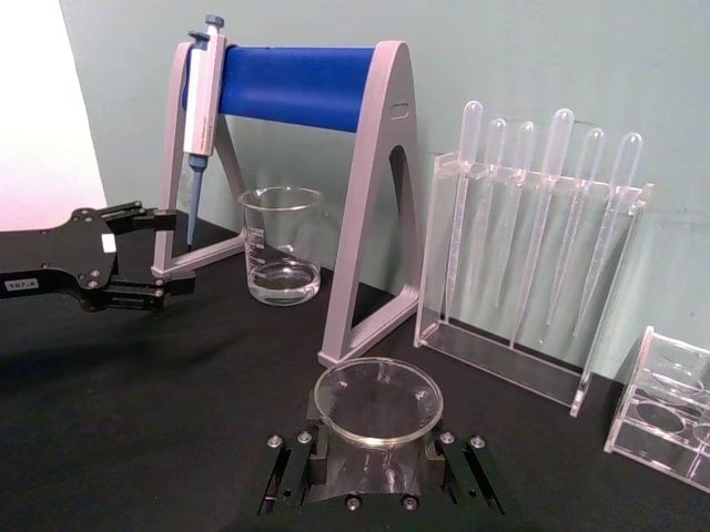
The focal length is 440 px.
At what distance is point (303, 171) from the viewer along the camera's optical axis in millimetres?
575

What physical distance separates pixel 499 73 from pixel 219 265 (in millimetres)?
407

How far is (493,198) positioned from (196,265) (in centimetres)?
38.2

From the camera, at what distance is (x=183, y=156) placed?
0.565 metres

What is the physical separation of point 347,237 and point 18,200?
84.0 centimetres

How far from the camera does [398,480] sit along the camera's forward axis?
0.460 feet

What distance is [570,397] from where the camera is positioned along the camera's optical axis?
0.369 meters

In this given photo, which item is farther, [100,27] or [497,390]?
[100,27]

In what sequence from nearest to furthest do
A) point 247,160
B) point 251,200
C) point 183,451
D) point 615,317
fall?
1. point 183,451
2. point 615,317
3. point 251,200
4. point 247,160

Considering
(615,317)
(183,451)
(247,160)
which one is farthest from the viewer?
(247,160)

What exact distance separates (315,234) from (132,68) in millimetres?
517

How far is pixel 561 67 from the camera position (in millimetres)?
344

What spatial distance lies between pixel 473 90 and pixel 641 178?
0.521ft

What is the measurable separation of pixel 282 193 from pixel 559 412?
14.53 inches

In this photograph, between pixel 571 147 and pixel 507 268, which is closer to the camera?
pixel 571 147

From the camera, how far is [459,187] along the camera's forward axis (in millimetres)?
376

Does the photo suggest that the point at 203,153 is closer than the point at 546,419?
No

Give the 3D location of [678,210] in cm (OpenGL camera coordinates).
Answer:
(24.6, 4.3, -32.6)

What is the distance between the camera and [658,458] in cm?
31.4

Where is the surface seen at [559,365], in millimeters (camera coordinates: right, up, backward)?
(196, -94, -411)

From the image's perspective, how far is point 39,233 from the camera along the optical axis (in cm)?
31.3

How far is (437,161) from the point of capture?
35.9 centimetres

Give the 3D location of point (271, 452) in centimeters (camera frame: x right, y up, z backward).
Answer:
(-2.5, -5.7, -13.4)
